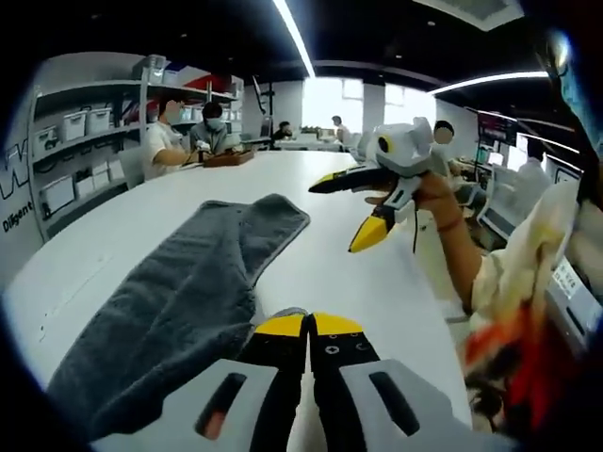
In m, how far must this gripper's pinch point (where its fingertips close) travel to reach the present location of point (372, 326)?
0.113

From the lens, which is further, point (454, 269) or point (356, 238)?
point (454, 269)

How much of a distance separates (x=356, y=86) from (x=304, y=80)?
1.543 m

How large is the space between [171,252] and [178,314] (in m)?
0.139

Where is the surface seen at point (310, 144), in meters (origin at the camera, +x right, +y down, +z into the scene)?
(0.068, -1.181, 2.748)

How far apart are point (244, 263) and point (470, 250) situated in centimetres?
38.0

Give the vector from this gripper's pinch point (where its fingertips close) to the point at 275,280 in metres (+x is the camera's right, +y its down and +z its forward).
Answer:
(-0.037, 0.022, 0.131)

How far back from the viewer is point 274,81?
15.589ft

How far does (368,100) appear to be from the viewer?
4823 mm

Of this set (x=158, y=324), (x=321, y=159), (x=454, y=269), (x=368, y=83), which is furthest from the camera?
(x=368, y=83)

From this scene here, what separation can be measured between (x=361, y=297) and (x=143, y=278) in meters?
0.305

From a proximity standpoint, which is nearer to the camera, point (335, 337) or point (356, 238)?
point (335, 337)

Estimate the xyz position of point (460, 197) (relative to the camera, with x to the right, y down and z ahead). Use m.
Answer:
(1.606, -0.294, 1.606)

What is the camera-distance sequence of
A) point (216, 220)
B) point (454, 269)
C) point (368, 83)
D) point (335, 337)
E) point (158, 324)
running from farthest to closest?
1. point (368, 83)
2. point (216, 220)
3. point (454, 269)
4. point (158, 324)
5. point (335, 337)

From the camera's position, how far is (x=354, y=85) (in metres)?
4.673

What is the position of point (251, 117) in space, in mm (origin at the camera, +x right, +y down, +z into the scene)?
(-1606, -3179, 5097)

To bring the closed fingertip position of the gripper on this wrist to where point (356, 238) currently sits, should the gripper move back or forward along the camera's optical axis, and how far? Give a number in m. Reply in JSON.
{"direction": "forward", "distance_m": 0.093}

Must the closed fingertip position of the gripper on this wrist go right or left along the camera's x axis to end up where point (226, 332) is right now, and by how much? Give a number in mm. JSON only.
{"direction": "left", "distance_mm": 71}

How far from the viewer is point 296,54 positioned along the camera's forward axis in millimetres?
3303

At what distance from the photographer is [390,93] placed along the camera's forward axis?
460.4 centimetres

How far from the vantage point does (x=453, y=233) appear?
26.9 centimetres

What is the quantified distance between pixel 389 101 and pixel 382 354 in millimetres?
6416

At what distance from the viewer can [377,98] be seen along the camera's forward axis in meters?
4.757

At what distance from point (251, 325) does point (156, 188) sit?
2.776 feet

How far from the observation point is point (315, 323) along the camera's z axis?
0.319ft

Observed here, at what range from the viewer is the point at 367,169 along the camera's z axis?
11.94 inches

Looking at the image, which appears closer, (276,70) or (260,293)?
(260,293)
